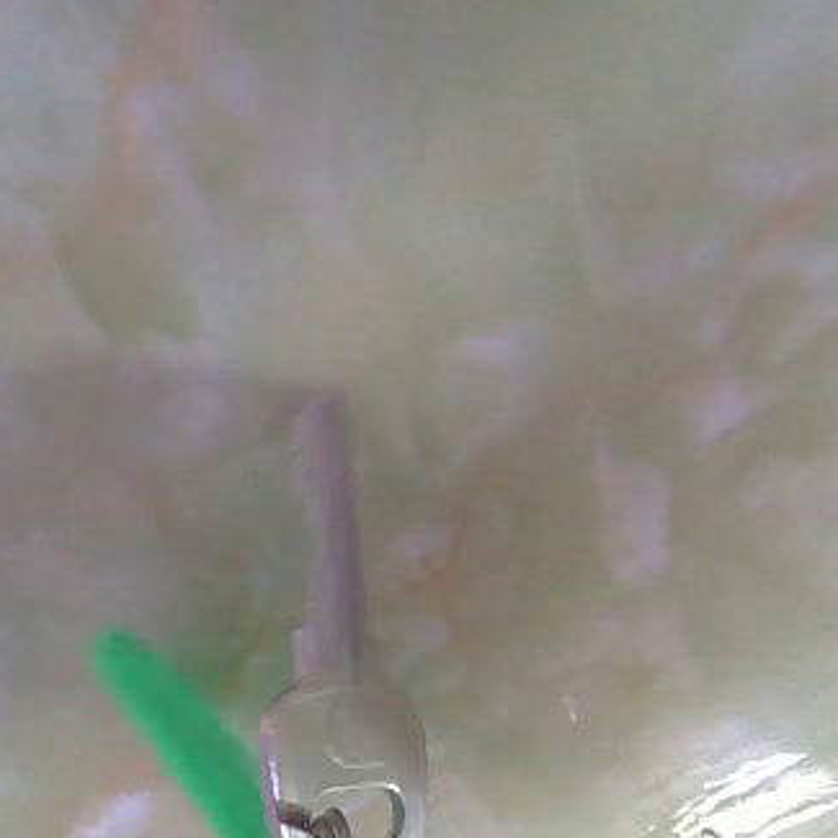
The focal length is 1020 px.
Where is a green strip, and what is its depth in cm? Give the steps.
Pixel: (184, 751)
Edges: (176, 780), (236, 736)
Size in the image = √((236 - 176)² + (780 - 736)²) = 74 px
Actual size ≈ 1.0 cm
Distance from the camera = focal length × actual size / size in the image = 1020 × 1.0 / 74 = 13.8 cm
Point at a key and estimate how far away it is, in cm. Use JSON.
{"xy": [344, 725], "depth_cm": 11.3}
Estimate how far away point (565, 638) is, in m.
0.116
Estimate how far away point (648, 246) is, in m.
0.102
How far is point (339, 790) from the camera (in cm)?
11.1
